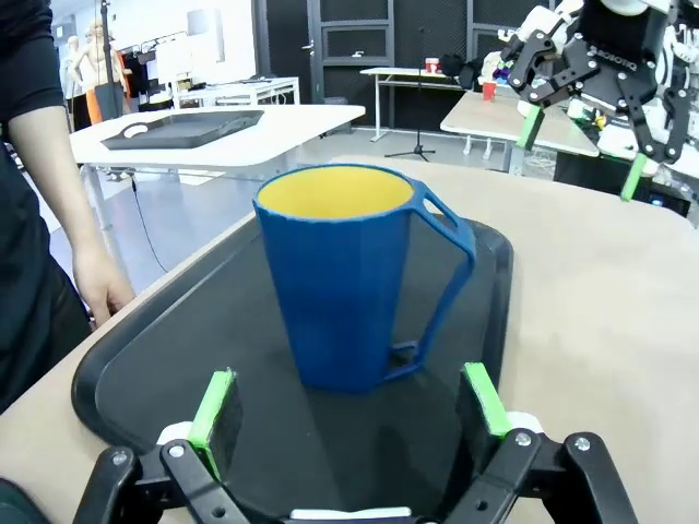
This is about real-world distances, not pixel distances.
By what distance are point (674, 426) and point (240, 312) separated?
326 millimetres

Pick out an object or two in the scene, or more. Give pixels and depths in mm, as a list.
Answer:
- mug (346,274): 176 mm

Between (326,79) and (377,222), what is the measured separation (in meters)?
4.775

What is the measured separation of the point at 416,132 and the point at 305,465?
14.353ft

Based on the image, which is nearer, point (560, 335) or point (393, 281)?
point (393, 281)

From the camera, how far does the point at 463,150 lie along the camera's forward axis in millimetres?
3765

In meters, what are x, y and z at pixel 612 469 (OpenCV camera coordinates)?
(0.064, 0.049, 0.072)

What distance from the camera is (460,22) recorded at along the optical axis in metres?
3.530

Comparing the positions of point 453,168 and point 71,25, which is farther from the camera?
point 71,25

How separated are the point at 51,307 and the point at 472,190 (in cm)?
50.8

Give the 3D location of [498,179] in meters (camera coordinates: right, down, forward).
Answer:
(0.222, -0.133, 0.545)

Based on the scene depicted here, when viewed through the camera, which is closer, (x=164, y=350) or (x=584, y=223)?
(x=164, y=350)

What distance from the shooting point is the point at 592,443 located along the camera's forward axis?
0.083 meters

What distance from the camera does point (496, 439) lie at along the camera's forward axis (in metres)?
0.096

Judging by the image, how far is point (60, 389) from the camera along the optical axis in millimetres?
224

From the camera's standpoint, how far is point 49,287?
0.949 feet

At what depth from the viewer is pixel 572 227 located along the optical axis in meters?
0.414

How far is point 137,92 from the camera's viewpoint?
4.756 metres
